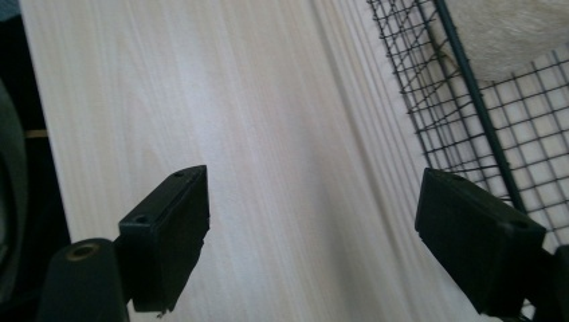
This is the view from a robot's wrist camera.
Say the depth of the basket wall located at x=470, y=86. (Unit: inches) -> 4.1 in or so.
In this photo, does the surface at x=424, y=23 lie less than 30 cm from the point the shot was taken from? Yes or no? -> yes
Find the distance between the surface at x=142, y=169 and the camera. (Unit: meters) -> 0.201 m from the camera.
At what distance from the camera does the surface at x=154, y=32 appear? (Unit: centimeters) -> Close to 21.0 cm.
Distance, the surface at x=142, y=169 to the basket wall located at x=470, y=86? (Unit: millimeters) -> ~194 mm
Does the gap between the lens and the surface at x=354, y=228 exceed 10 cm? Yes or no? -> yes
